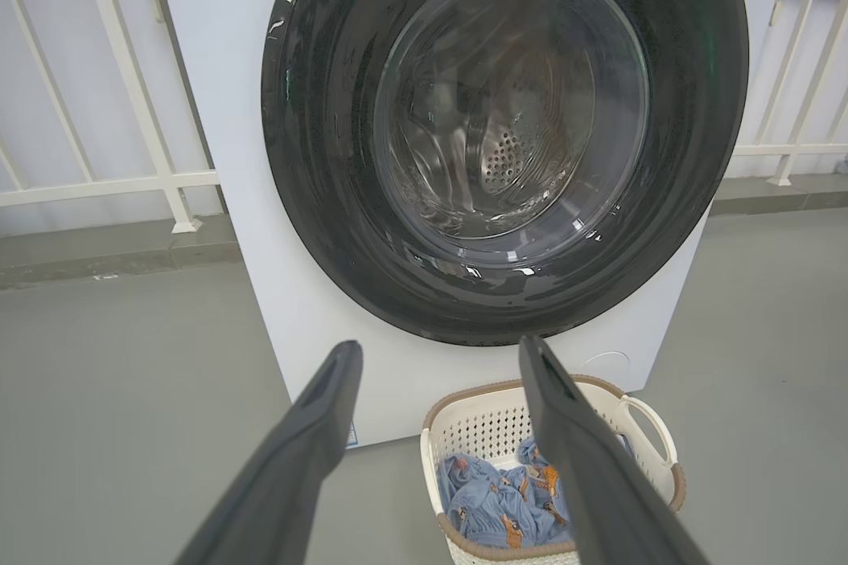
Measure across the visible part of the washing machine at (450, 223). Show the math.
Real size ≈ 51.3 cm
Opposite edges: (233, 223), (704, 223)
Apparent size = 704 - 233 = 471 px
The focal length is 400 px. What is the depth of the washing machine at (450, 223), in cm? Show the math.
Distance = focal length · real size / apparent size = 400 · 51.3 / 471 = 43.6 cm
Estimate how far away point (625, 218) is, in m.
0.462
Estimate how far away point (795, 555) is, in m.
0.460
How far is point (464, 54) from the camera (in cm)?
38.1
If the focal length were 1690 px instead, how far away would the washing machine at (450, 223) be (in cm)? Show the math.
Distance = focal length · real size / apparent size = 1690 · 51.3 / 471 = 184.1 cm
